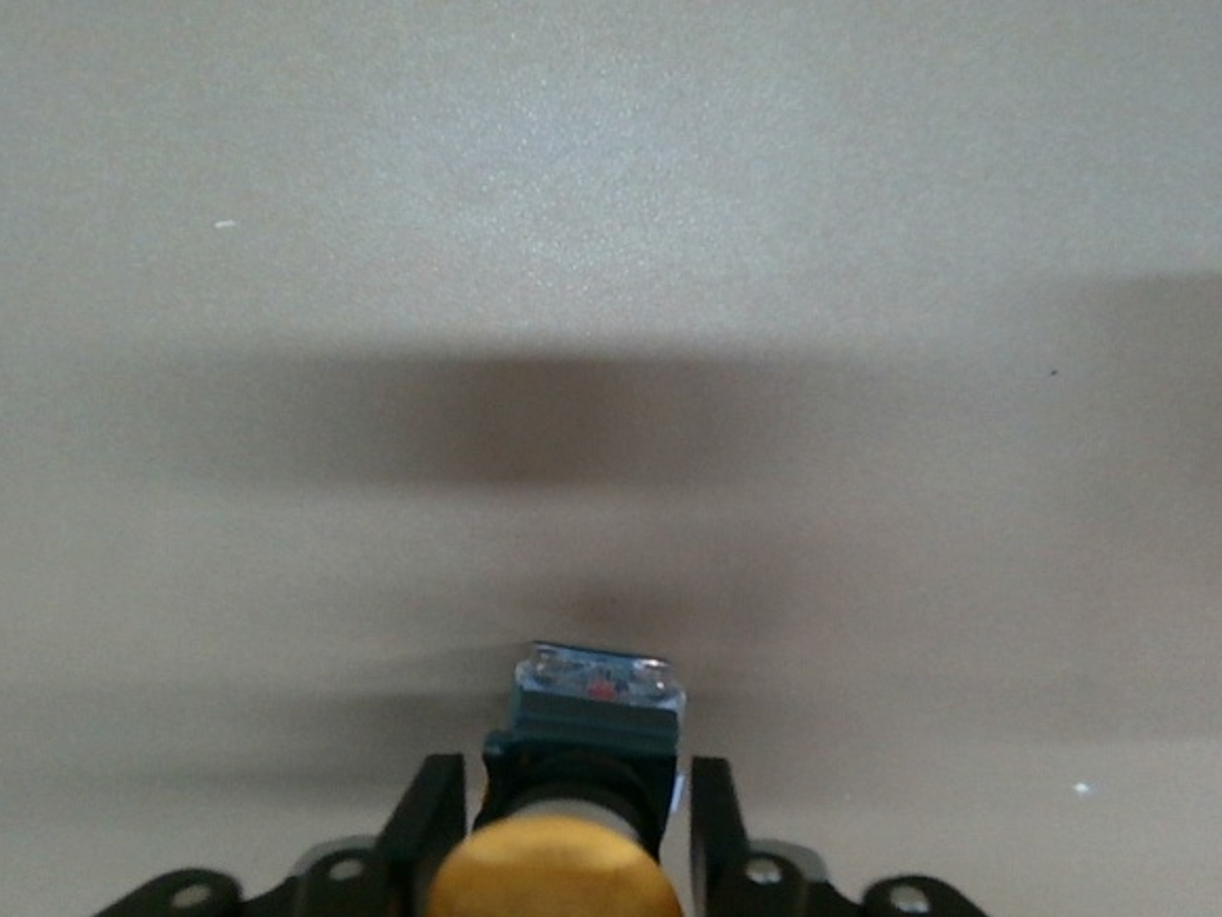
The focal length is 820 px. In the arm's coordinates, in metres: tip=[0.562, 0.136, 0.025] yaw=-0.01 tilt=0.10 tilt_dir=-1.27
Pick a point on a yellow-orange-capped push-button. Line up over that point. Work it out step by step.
Yellow-orange-capped push-button: at (561, 909)
Spot straight below the gripper: (584, 735)
Error right in the picture: about -0.001 m
Error up in the picture: about 0.016 m (as if seen from straight overhead; perspective puts the point's pixel below the landing spot)
Picture right, in the arm's axes = (cos(yaw), sin(yaw)) = (cos(-0.01), sin(-0.01)) = (1.000, -0.010)
Picture up, in the arm's axes = (-sin(yaw), cos(yaw)) = (0.010, 1.000)
Move = error right * picture right + error up * picture up = -0.001 * (1.000, -0.010) + 0.016 * (0.010, 1.000) = (-0.001, 0.016) m
Target = tip + move = (0.562, 0.136) + (-0.001, 0.016) = (0.561, 0.152) m
Distance to move = sqrt((-0.001)^2 + 0.016^2) = 0.016 m
Lined up to begin with (within 0.02 m)? 0.016 < 0.02, so yes
